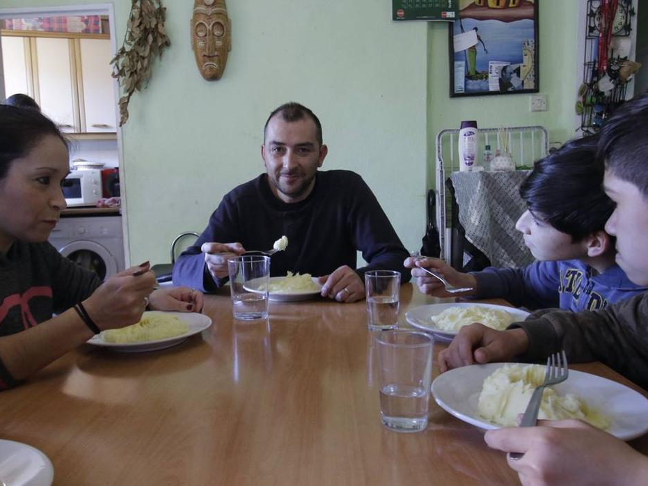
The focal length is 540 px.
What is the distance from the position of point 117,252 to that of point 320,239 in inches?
103

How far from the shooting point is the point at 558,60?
3.54 meters

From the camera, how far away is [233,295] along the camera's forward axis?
1.40 meters

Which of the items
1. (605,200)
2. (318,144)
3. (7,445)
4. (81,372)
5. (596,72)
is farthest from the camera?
(596,72)

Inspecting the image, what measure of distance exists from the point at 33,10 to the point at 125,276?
3452 mm

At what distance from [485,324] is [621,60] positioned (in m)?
3.01

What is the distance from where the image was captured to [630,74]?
342cm

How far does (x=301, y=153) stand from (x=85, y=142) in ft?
13.7

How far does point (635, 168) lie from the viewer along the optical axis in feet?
2.63

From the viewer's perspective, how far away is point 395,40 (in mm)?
3519

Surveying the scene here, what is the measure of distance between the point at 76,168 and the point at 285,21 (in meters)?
2.74

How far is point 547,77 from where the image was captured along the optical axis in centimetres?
357

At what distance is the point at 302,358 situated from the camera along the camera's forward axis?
1054mm

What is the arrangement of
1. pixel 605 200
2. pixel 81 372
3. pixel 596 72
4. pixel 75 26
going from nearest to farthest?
1. pixel 81 372
2. pixel 605 200
3. pixel 596 72
4. pixel 75 26

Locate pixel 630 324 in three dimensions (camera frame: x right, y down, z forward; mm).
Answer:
(595, 157, 1071)

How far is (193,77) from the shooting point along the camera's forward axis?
11.8ft

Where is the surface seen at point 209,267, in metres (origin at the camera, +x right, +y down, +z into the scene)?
(-0.36, 0.08, 1.71)

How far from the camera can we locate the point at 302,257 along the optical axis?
7.31 ft

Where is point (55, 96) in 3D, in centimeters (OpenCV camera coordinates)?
(-270, -147, 533)

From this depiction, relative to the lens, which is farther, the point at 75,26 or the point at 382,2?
the point at 75,26

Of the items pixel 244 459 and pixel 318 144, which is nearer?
pixel 244 459

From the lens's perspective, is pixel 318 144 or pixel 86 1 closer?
pixel 318 144

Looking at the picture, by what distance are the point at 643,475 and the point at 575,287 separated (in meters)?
1.06
